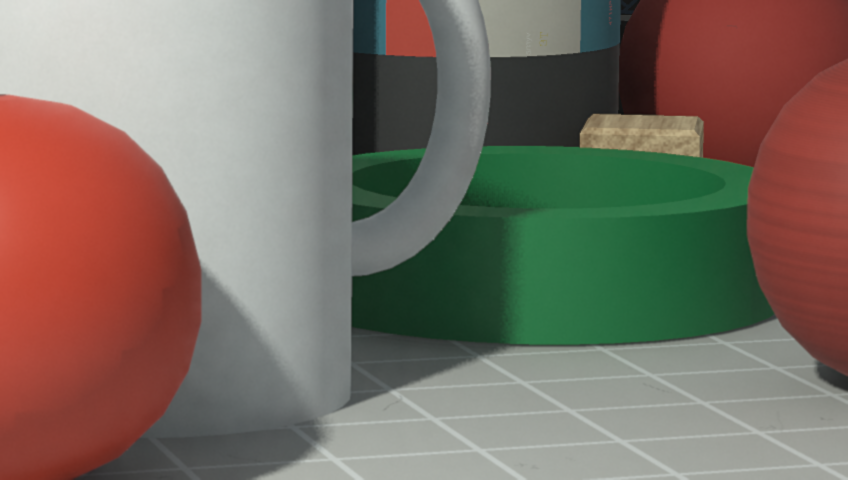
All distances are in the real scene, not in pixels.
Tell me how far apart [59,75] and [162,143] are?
0.020m

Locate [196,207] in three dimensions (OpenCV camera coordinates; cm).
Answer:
(-3.7, -0.5, 55.7)

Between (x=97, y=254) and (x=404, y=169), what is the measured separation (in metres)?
0.219

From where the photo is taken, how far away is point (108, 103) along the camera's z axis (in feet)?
1.813

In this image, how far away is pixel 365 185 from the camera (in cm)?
70.2

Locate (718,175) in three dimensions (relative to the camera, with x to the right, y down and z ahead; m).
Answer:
(0.060, -0.013, 0.694)

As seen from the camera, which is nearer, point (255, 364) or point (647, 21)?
point (255, 364)

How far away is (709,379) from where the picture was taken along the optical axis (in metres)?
0.613

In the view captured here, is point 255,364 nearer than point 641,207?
Yes

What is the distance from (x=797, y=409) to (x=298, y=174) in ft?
0.317

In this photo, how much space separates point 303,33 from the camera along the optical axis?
0.564 m

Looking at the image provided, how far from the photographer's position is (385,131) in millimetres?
766

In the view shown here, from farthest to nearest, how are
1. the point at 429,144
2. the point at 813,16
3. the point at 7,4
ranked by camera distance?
the point at 813,16 > the point at 429,144 > the point at 7,4

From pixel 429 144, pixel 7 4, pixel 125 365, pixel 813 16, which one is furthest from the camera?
pixel 813 16

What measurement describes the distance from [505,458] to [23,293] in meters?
0.095

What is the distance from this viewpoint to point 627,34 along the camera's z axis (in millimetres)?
827

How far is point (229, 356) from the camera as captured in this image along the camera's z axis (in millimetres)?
563

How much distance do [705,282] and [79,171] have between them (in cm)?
18.1

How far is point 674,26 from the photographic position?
81.1 cm

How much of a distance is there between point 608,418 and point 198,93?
3.57 inches

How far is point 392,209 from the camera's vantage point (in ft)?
2.033

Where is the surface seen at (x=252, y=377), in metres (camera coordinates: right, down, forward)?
(-0.028, 0.023, 0.566)
